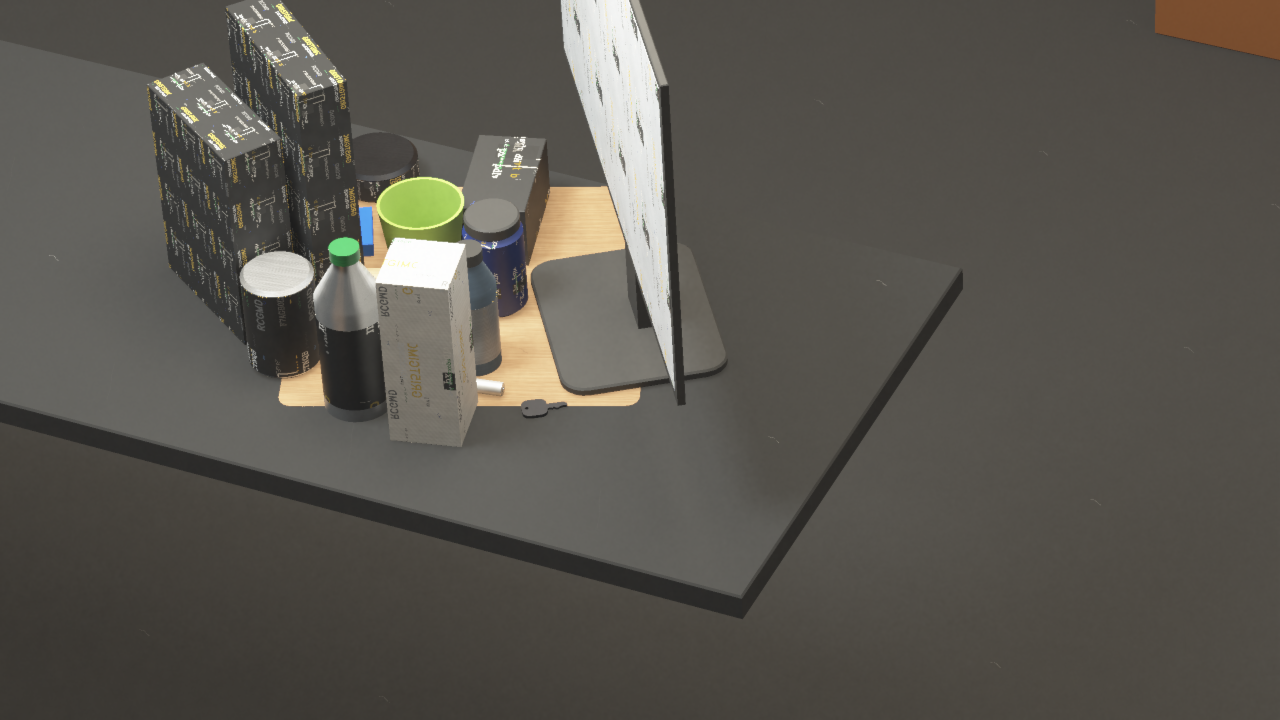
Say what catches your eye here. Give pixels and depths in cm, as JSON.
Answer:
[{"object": "monitor", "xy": [635, 285], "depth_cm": 563.6}, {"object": "jar", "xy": [500, 249], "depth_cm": 565.0}]

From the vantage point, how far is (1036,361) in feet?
22.507

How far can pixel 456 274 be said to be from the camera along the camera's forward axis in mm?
5457

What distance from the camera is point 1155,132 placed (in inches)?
284.21

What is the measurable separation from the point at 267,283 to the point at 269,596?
1.053 metres

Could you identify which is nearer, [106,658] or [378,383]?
[378,383]

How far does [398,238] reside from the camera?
5493 millimetres

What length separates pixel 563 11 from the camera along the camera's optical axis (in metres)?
5.793

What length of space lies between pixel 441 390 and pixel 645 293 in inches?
8.73

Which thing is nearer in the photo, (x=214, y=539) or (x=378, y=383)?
(x=378, y=383)

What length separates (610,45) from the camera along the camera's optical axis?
5.456 m

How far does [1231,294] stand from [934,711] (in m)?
0.848

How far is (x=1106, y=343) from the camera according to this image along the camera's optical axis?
6881 mm

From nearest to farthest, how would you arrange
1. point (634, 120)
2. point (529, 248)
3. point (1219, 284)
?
point (634, 120) → point (529, 248) → point (1219, 284)

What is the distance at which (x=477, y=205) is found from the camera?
5672 millimetres

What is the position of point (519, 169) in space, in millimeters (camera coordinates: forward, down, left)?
(5789, -196, 124)

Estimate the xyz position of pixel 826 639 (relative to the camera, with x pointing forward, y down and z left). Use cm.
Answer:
(647.5, 32.1, -21.4)

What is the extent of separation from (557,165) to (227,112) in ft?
5.377
